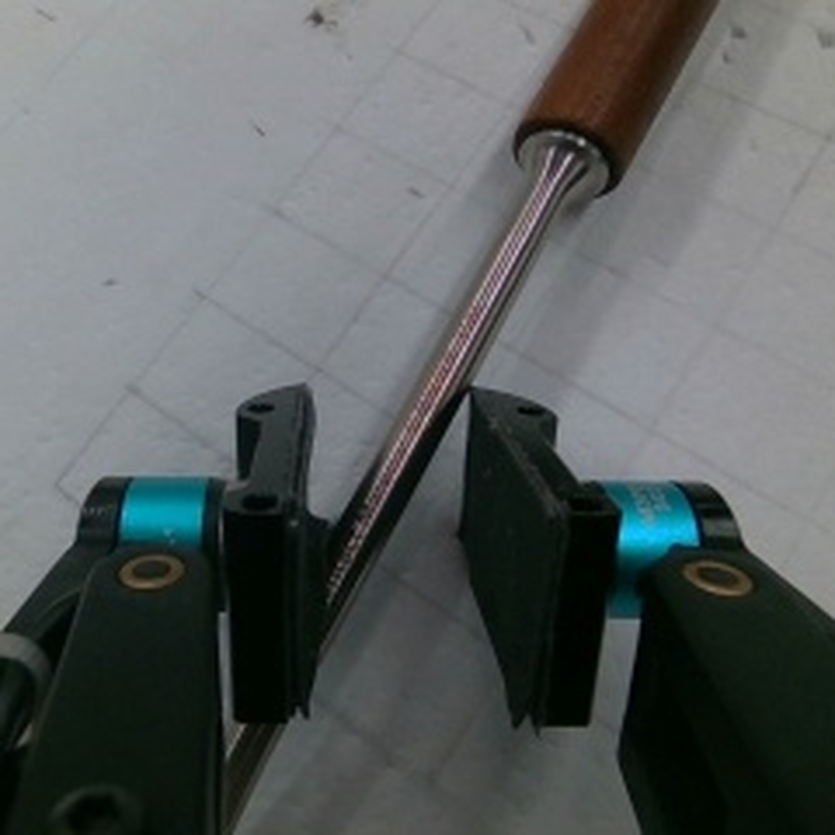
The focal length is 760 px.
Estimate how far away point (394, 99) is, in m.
0.137
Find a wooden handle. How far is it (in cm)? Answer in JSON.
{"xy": [610, 78], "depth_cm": 11.0}
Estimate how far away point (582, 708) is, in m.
0.074
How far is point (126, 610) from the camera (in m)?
0.064
